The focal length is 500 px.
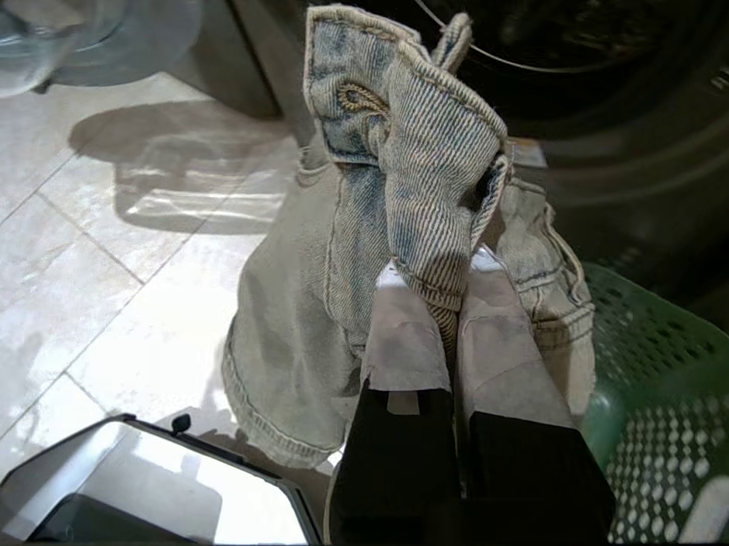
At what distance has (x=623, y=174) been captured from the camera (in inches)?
18.89

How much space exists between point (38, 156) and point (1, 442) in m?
0.57

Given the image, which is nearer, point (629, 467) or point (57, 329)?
point (629, 467)

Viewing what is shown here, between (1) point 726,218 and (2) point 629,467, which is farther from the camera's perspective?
(2) point 629,467

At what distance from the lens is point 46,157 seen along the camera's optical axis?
1.09m

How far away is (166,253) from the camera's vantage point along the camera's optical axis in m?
0.98

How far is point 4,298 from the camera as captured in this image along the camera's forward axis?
0.99 metres

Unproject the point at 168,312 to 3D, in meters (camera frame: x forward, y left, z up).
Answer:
(0.943, 0.355, -0.072)

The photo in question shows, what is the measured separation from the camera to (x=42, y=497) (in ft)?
1.96

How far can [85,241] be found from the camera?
101.4 centimetres

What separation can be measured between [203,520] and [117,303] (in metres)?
0.52

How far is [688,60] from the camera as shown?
36.9 cm

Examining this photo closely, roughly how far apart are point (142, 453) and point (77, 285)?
0.50 metres

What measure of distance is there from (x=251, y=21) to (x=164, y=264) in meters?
0.49

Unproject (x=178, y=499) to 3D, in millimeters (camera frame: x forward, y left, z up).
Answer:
(593, 215, -263)

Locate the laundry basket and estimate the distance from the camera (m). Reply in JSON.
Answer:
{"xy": [669, 400], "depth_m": 0.651}

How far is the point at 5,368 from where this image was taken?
0.95m

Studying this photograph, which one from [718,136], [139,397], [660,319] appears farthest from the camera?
[139,397]
